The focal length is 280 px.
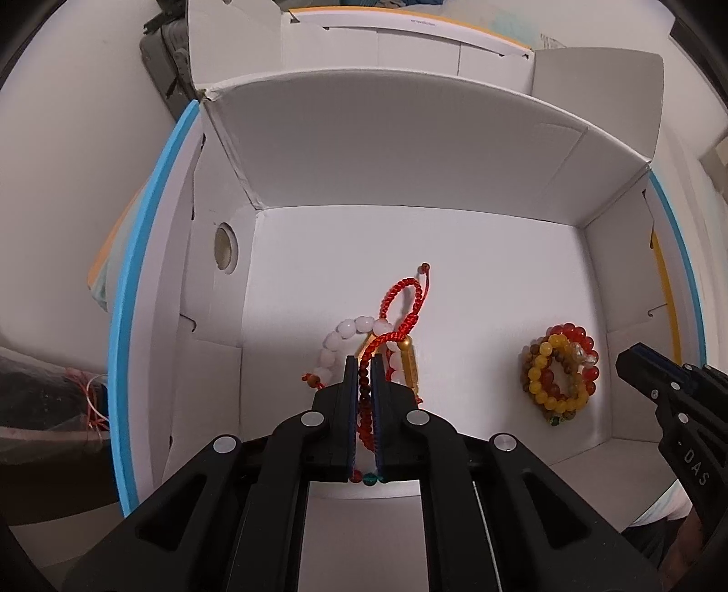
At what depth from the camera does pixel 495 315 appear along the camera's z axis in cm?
19.4

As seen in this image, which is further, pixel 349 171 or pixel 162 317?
pixel 349 171

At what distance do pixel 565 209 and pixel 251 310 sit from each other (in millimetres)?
284

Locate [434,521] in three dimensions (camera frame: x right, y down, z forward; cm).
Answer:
(1.5, 4.5, 4.2)

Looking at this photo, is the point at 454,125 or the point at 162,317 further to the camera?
the point at 454,125

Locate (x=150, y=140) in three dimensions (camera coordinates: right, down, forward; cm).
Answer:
(-49.9, -37.5, 43.4)

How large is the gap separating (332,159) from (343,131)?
0.03 m

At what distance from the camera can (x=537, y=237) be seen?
216mm

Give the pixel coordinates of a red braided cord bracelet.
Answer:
(401,301)

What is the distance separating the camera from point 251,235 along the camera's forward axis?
20.1 cm

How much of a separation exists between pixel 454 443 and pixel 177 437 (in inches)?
4.52

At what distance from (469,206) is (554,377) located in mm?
157

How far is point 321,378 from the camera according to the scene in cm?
17.3

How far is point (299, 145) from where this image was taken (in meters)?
0.15

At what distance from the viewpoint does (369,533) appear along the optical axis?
0.481 ft

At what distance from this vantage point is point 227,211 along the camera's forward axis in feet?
0.52

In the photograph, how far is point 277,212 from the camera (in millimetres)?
211

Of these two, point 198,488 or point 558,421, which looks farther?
point 558,421
